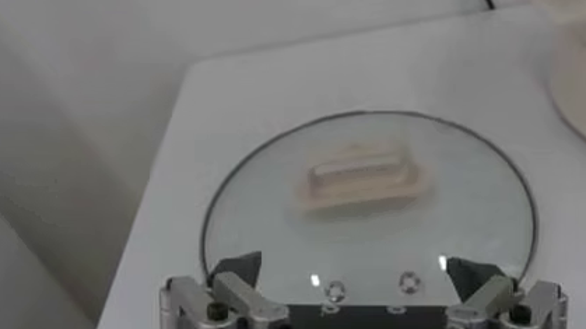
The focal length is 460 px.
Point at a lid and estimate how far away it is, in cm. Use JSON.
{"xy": [379, 193], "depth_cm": 36.8}
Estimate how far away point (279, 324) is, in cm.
14.6
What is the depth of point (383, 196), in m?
0.366
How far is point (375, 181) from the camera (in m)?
0.373
